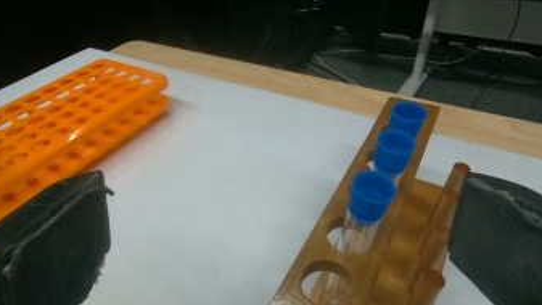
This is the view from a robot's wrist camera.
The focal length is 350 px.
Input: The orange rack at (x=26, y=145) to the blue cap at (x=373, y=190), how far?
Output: 0.307m.
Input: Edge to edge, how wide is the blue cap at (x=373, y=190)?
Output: 0.016m.
